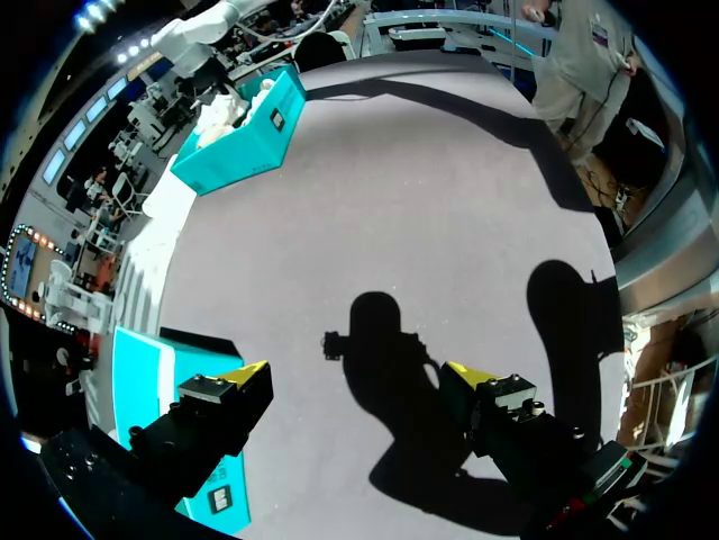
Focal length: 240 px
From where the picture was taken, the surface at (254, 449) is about 28.7 cm away.
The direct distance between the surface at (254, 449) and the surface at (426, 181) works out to 53.3 cm.
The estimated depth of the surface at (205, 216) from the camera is 51.2 cm.
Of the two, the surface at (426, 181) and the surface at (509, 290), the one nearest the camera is the surface at (509, 290).
